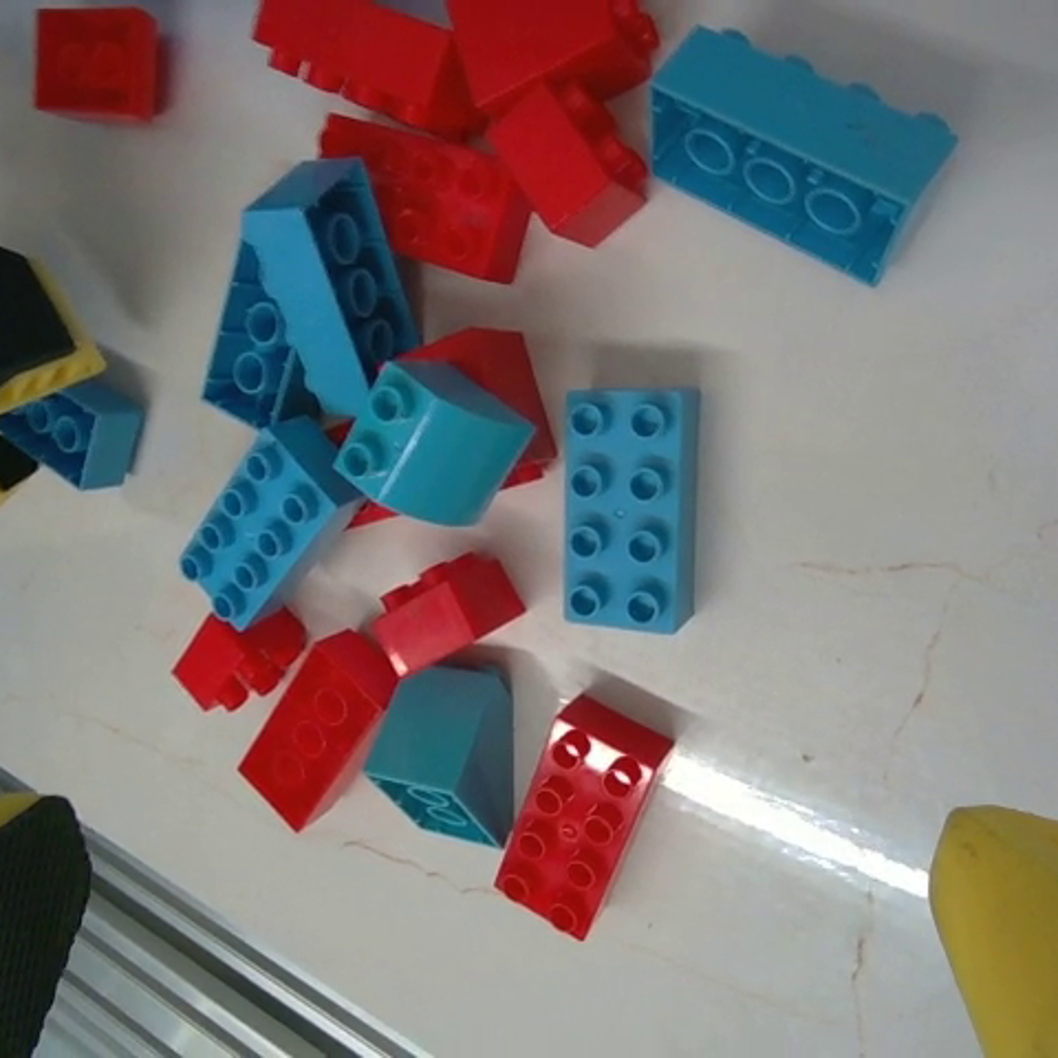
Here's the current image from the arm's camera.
Of the light blue lego at column 792, row 153 and the square red plastic brick at column 95, row 54, the one farther from the camera is the square red plastic brick.
